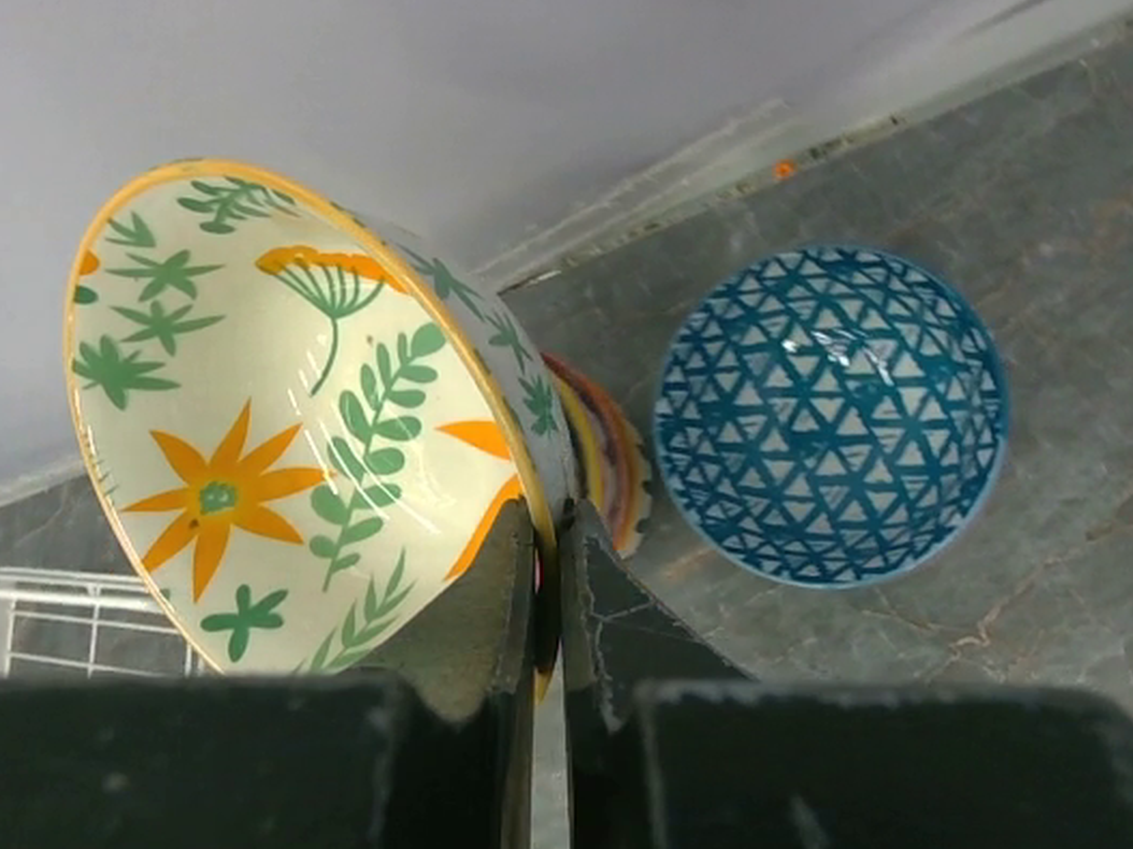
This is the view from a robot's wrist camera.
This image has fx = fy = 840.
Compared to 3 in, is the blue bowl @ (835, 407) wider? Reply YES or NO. YES
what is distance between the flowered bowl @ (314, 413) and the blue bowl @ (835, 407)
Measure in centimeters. 20.6 cm
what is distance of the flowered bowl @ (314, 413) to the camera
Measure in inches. 8.0 in
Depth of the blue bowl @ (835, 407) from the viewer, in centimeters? 32.5 cm
